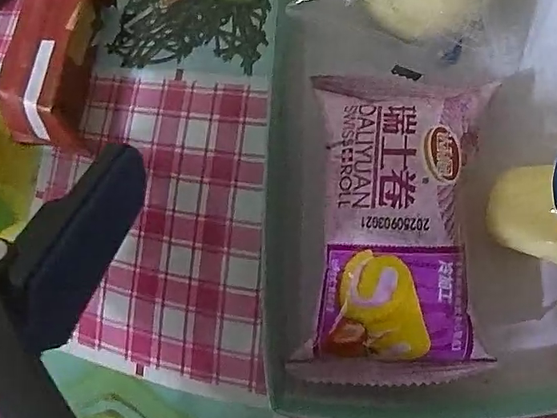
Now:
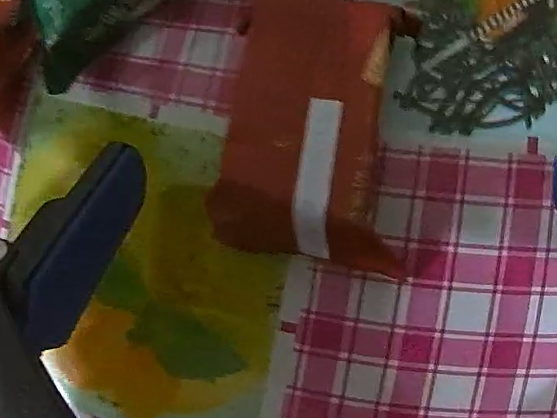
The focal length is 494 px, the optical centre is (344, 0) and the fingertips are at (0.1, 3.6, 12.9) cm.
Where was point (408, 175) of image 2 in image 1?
[105, 94]
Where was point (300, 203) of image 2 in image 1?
[27, 102]
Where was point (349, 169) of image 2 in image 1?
[50, 80]
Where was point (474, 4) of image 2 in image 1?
out of view
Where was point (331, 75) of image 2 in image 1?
[52, 26]
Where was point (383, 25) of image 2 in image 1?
out of view
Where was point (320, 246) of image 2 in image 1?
[43, 133]
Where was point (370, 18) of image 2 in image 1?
out of view
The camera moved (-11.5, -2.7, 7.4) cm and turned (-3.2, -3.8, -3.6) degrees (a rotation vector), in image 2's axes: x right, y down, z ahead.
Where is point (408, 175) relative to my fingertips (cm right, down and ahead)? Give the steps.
Match in image 1: (105, 94)
Lens distortion: too large to triangulate
Depth by eye ≈ 13.8 cm
Right of the camera ≈ 1.9 cm
Down from the camera ≈ 5.2 cm
From the fingertips = (right, down, depth) − fingertips = (1.9, 5.2, 13.8) − (0.1, 3.6, 12.9) = (1.8, 1.6, 0.9) cm
If I closed now, would that point be between the fingertips? maybe
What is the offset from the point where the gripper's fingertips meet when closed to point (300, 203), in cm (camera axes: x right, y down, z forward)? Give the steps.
Match in image 1: (27, 102)
Lens distortion: too large to triangulate
Depth by eye ≈ 11.5 cm
Right of the camera ≈ -1.1 cm
Down from the camera ≈ 5.0 cm
From the fingertips = (right, down, depth) − fingertips = (-1.1, 5.0, 11.5) − (0.1, 3.6, 12.9) = (-1.2, 1.4, -1.4) cm
If I closed now, would that point be between the fingertips? yes
